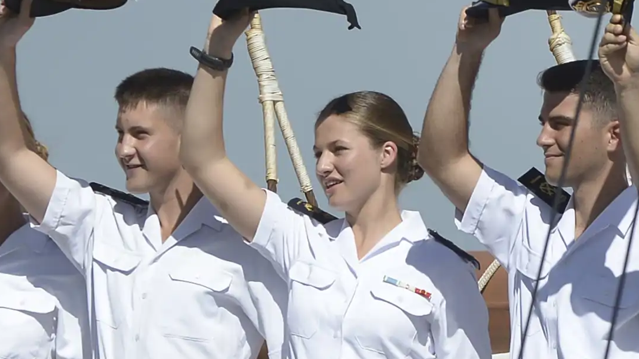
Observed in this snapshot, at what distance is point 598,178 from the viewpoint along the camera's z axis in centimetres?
625

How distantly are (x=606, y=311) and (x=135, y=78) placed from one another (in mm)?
1738

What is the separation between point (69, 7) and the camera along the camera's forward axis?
691 cm

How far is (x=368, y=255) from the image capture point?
6.72 metres

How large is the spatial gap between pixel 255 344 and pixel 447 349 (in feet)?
2.36

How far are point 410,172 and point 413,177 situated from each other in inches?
2.4

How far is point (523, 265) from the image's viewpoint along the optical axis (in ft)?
21.0

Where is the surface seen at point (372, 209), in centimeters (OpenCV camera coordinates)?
(14, 8, 685)

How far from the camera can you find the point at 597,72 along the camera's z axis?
632 centimetres

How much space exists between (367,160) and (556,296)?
80cm

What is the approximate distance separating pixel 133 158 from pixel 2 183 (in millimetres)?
556

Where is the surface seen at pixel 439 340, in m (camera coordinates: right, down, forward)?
(0.30, 0.40, 6.54)

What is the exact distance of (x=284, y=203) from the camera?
6942 mm

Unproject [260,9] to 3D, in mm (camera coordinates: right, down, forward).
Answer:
(-145, -420, 6553)

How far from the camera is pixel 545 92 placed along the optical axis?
6428mm

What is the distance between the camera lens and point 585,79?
5.35m

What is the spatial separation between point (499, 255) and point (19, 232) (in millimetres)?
1503

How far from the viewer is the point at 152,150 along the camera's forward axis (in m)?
6.93
